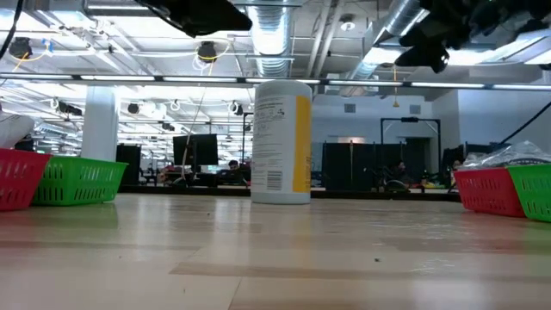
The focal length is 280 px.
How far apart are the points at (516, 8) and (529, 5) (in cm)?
2.0
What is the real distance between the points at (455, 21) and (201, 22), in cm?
33.4
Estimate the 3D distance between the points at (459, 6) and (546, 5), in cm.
14.2
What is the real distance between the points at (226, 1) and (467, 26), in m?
0.34
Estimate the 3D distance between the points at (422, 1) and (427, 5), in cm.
1.1
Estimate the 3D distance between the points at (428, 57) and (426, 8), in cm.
8.6
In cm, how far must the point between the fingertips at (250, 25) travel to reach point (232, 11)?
2.9
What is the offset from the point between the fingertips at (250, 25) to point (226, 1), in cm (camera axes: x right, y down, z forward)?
-2.6, -1.9, -2.4
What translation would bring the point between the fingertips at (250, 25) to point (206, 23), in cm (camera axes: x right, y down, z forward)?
-5.3, 0.7, -1.9
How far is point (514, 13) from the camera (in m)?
0.41
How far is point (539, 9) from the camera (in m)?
0.41
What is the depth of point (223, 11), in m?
0.35
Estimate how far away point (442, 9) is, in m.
0.39
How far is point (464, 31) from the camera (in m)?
0.41
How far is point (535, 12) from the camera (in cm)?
41.6
